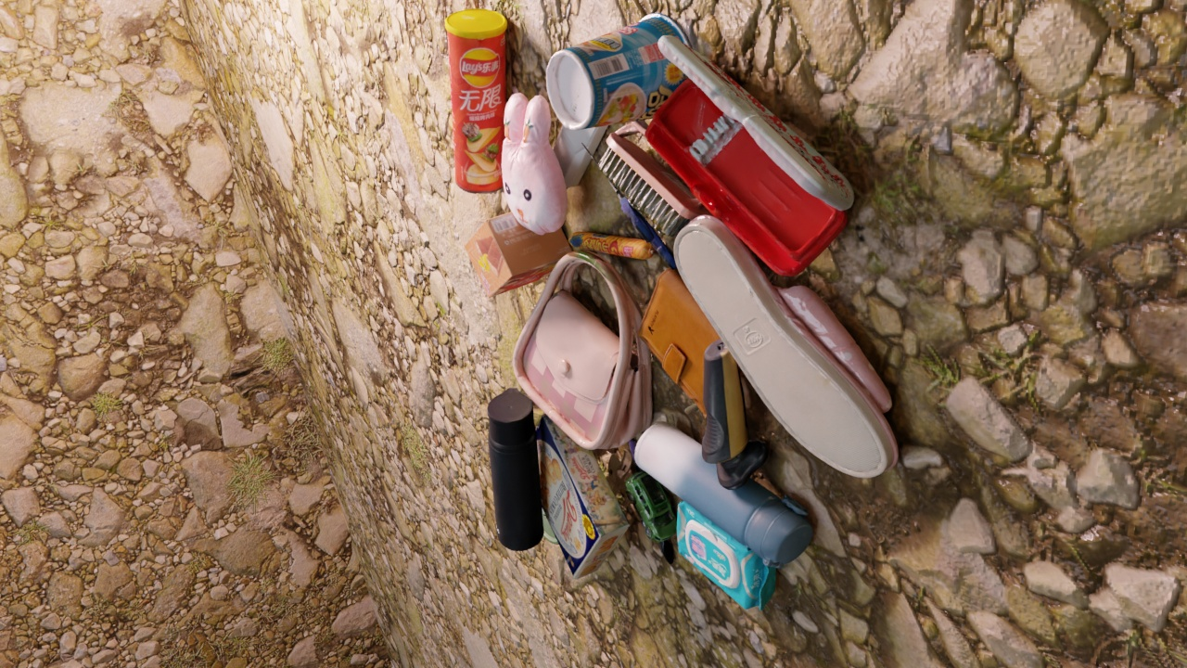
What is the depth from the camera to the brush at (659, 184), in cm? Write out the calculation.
Opposite edges: (609, 133), (681, 229)
Real span across the line of sight ≈ 11.5 cm
Span in pixels = sqrt((681 - 609)^2 + (229 - 133)^2) = 120 px
Focal length ≈ 850 px
Distance from the camera = focal length * real span / span in pixels = 850 * 11.5 / 120 = 81.5 cm
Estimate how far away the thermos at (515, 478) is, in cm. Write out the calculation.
Opposite edges: (508, 388), (523, 550)
Real span across the line of sight ≈ 22.3 cm
Span in pixels = sqrt((523 - 508)^2 + (550 - 388)^2) = 163 px
Distance from the camera = focal length * real span / span in pixels = 850 * 22.3 / 163 = 116.3 cm
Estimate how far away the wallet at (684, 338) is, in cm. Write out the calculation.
Opposite edges: (665, 269), (703, 410)
Real span across the line of sight ≈ 15.4 cm
Span in pixels = sqrt((703 - 665)^2 + (410 - 269)^2) = 146 px
Distance from the camera = focal length * real span / span in pixels = 850 * 15.4 / 146 = 89.7 cm
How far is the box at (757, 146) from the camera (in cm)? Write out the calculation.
Opposite edges: (657, 44), (846, 217)
Real span across the line of sight ≈ 20.8 cm
Span in pixels = sqrt((846 - 657)^2 + (217 - 44)^2) = 256 px
Distance from the camera = focal length * real span / span in pixels = 850 * 20.8 / 256 = 69.1 cm
